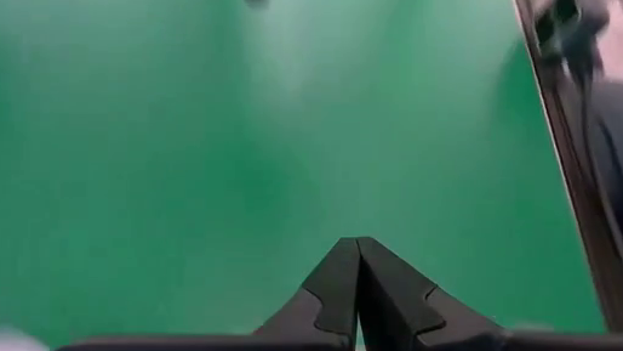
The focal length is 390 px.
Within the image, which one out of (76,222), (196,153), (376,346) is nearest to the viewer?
(376,346)

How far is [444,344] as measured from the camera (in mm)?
50

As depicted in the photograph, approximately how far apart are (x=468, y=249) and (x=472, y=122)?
0.339 ft

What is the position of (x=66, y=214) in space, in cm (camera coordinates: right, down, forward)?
(-12.7, 2.0, 20.5)

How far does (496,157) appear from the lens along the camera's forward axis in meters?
0.27

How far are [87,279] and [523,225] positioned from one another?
252 mm

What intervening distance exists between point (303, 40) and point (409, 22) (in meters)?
0.10

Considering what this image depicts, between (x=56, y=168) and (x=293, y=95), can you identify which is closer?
(x=56, y=168)

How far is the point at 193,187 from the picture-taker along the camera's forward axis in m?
0.23

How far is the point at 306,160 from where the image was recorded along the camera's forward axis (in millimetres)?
246

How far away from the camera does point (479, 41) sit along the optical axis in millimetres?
340

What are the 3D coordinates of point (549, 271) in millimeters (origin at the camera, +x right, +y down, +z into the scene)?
(147, 59, 234)

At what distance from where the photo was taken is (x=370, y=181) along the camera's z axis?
0.807 feet

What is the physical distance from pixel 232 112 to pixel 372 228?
0.12 metres

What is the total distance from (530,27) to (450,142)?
181 millimetres

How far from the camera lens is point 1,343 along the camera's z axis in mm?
170

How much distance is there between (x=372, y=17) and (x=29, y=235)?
0.932ft

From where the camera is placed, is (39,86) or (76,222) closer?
(76,222)

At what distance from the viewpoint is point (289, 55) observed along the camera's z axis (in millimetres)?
291

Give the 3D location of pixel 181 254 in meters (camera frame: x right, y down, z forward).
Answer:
(-0.067, 0.041, 0.204)

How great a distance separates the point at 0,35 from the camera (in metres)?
0.26

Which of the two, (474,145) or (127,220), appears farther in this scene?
(474,145)

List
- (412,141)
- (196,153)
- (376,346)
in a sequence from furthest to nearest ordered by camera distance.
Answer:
(412,141)
(196,153)
(376,346)
